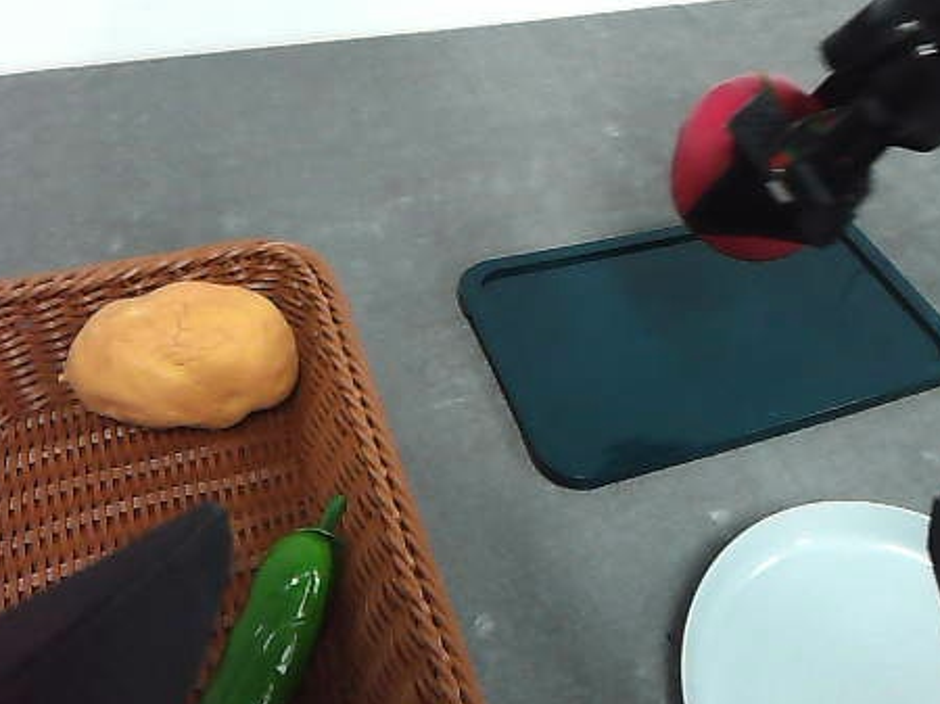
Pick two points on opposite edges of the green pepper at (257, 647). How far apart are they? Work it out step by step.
True size ≈ 3.0 cm
Edge pixels: (230, 635), (305, 668)
Size in the image = √((305 − 230)² + (668 − 635)²) = 82 px
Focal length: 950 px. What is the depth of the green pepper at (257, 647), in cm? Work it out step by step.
Distance from the camera = focal length × true size ÷ size in the image = 950 × 3.0 ÷ 82 = 34.8 cm
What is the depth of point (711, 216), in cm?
45.5
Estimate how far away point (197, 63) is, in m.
0.691
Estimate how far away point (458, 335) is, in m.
0.523
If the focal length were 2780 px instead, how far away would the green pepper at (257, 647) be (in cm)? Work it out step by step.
Distance from the camera = focal length × true size ÷ size in the image = 2780 × 3.0 ÷ 82 = 101.7 cm
